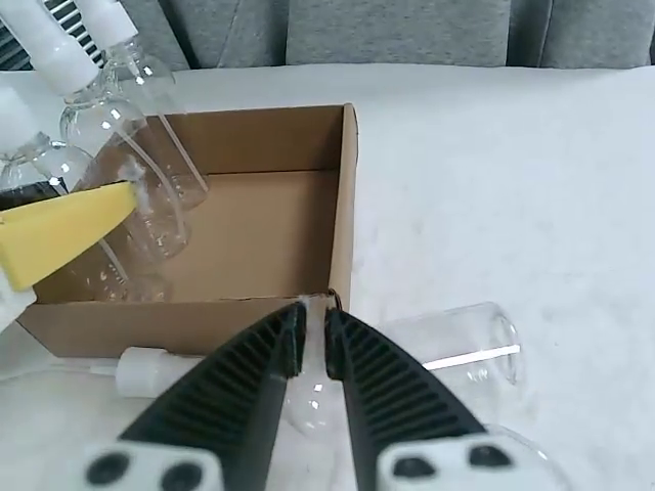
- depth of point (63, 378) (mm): 240
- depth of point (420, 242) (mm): 291
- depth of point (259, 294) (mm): 271
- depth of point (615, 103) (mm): 384
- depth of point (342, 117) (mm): 312
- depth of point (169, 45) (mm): 512
